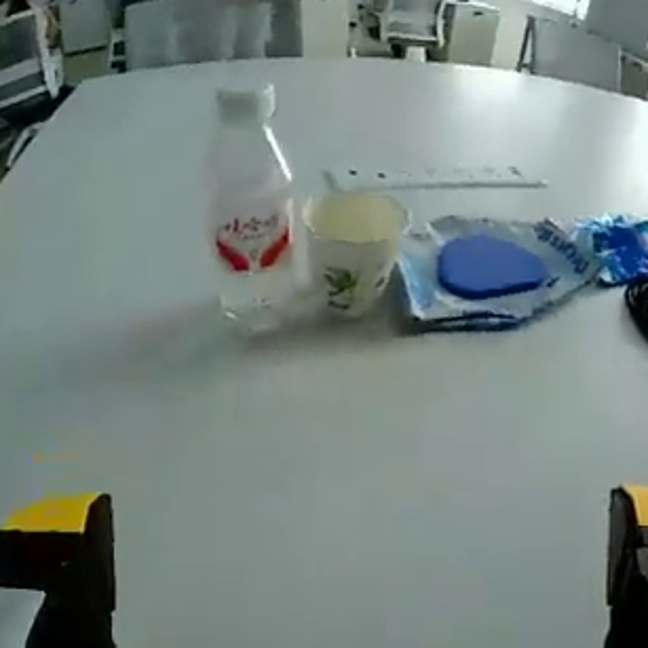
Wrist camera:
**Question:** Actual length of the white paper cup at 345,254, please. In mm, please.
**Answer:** About 91 millimetres, I think.

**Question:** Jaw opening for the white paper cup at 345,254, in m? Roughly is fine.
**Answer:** I'd put it at 0.06 metres.

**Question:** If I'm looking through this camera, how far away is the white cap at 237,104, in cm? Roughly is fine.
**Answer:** The camera is 21 centimetres from the white cap at 237,104.

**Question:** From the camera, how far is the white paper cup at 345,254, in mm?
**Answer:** I'd say 291 millimetres.

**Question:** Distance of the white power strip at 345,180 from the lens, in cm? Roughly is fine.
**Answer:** I'd say 49 centimetres.

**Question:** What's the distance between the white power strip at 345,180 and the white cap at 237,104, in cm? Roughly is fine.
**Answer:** I get 29 centimetres.

